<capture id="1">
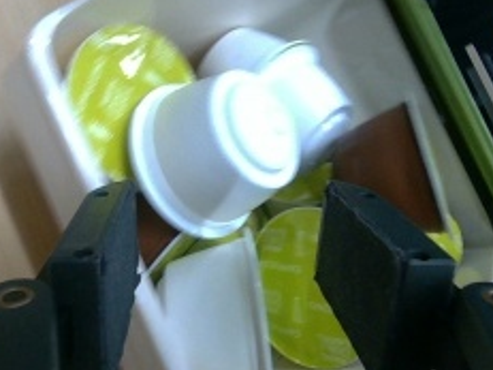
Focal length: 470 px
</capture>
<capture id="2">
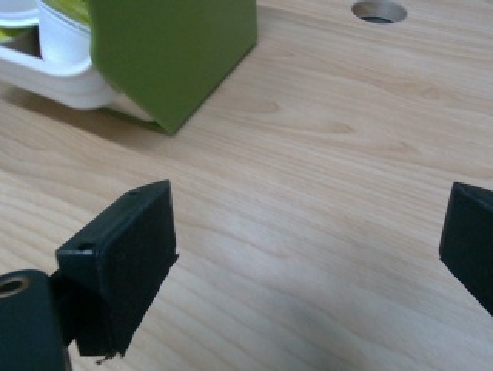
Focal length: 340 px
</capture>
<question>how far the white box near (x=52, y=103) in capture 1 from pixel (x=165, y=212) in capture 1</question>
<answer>Around 4.4 centimeters</answer>
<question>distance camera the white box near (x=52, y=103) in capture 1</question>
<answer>Around 11.4 centimeters</answer>
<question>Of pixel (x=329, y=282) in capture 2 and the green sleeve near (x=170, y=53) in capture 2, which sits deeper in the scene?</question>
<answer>The green sleeve near (x=170, y=53) in capture 2</answer>
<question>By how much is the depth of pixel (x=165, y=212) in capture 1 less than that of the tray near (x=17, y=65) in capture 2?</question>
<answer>2.0 centimeters</answer>
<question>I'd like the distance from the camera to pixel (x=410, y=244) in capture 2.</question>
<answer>Around 15.1 centimeters</answer>
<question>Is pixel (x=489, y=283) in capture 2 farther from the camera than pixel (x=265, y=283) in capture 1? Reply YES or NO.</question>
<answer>NO</answer>
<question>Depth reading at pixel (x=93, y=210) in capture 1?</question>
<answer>Around 8.2 centimeters</answer>
